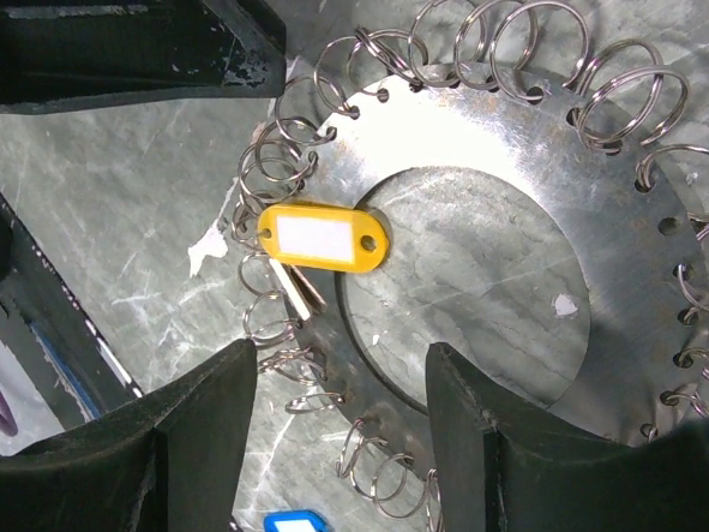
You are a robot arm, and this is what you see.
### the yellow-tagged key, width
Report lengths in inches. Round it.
Roughly 1 inch.

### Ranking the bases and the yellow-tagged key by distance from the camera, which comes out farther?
The more distant is the yellow-tagged key.

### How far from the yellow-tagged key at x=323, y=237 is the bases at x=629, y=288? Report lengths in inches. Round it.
They're about 4 inches apart.

